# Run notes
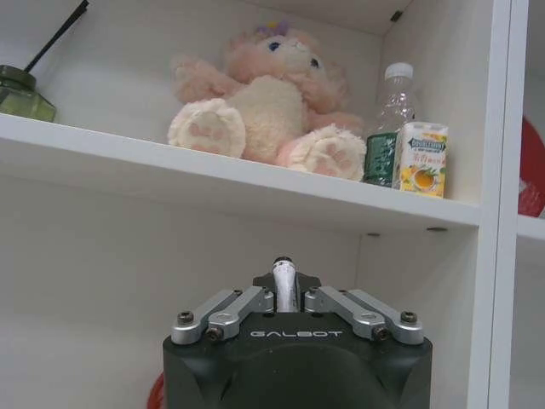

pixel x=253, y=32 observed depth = 471mm
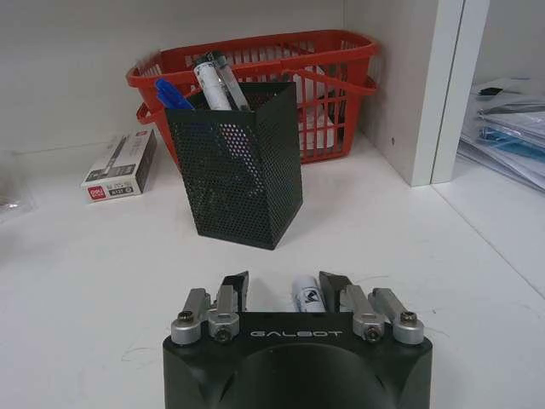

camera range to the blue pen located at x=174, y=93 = 221mm
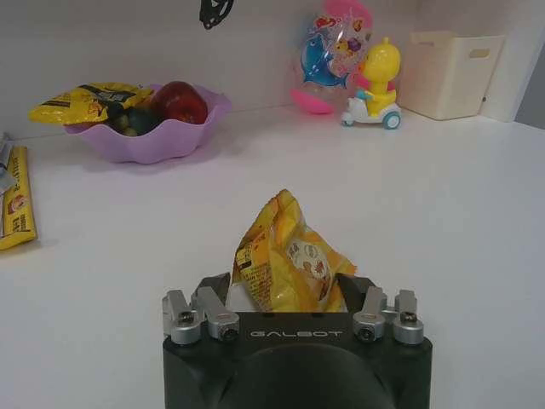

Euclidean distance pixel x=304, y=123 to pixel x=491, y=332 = 400mm
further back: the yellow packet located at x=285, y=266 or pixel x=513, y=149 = Pixel x=513, y=149
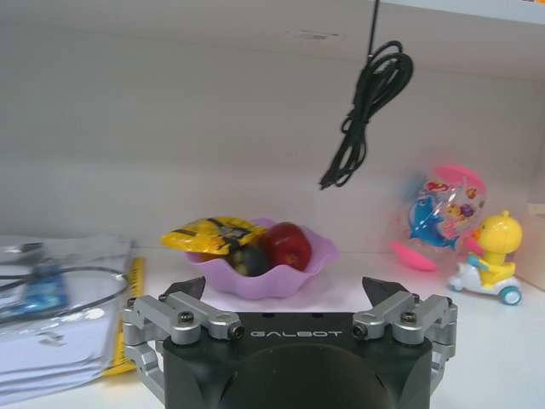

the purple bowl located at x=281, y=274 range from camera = 372mm
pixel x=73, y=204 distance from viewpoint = 524mm
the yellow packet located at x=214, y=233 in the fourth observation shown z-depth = 412mm
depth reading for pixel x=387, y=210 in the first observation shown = 277mm
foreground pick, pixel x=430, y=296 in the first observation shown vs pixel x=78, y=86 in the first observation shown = Pixel x=430, y=296 in the first observation shown
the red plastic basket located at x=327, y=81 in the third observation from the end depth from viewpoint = 302mm
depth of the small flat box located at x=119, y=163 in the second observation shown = 376mm
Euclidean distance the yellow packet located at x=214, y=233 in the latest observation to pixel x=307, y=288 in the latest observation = 150mm
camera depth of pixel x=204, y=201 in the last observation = 551mm
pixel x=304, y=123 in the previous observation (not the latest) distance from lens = 530mm
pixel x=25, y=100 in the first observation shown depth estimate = 420mm
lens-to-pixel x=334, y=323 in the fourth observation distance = 133mm
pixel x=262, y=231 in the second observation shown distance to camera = 252mm
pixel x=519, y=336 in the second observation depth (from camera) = 179mm
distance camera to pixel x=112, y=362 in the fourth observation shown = 277mm
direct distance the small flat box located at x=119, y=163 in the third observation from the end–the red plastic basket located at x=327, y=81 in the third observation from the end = 243mm
